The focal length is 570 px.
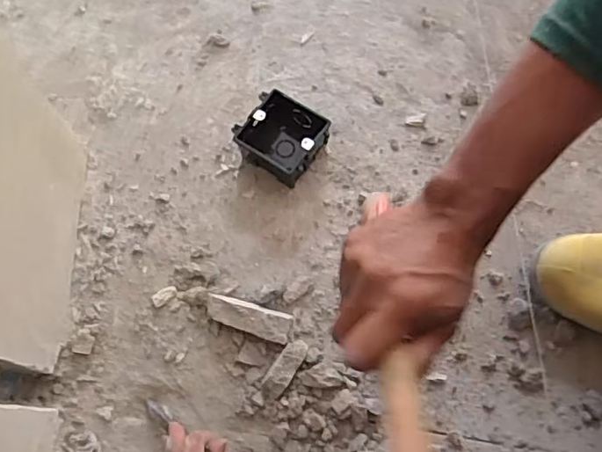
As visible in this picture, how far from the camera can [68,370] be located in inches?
22.26

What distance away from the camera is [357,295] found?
1.201 feet

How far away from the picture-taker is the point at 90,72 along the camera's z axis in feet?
2.284

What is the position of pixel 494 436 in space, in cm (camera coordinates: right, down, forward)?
(18.3, 19.9, 53.8)

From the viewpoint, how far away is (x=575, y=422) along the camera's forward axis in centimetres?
53.8

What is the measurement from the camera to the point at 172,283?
23.33 inches

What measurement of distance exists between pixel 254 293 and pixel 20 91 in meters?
0.285

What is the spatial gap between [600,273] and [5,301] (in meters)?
0.536

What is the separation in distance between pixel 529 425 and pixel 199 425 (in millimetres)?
317

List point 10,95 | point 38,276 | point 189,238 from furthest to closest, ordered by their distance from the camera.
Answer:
point 189,238 → point 38,276 → point 10,95

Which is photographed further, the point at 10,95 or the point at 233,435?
the point at 233,435

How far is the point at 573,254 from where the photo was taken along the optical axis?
0.554 metres

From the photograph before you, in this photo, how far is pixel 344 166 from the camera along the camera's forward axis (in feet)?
2.093

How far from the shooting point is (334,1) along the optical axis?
0.719 meters

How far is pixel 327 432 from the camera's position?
537 mm

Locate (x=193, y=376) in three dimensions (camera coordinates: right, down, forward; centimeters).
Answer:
(-10.7, 15.0, 56.5)

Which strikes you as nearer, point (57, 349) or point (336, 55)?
point (57, 349)

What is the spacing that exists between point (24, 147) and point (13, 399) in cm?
23.2

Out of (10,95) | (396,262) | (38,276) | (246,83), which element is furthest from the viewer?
(246,83)

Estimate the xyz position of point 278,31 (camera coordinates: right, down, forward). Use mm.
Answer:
(-28, -242, 706)

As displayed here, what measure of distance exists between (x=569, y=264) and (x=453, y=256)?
0.243 metres

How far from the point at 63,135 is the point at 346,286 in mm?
355

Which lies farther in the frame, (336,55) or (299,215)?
(336,55)
